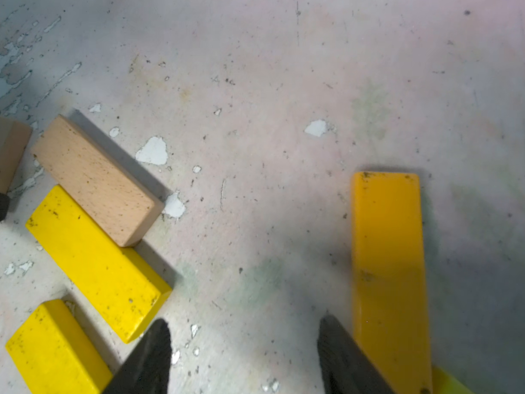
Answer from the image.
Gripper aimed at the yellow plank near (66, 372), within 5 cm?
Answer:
No
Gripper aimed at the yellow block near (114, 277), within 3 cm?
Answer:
No
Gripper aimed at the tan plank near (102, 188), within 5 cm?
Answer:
No
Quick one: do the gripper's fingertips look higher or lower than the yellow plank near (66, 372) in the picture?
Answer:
In the picture, the gripper's fingertips appear higher than the yellow plank near (66, 372).
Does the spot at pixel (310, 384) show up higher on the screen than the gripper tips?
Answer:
No.
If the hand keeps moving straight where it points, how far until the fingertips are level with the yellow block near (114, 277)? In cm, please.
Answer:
5 cm or so.
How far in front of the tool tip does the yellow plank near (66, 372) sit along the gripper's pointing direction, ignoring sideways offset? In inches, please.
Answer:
Around 1 in to go.
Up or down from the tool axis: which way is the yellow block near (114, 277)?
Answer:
You'd move down.
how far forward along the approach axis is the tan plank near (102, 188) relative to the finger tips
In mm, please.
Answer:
81 mm from the fingertips.
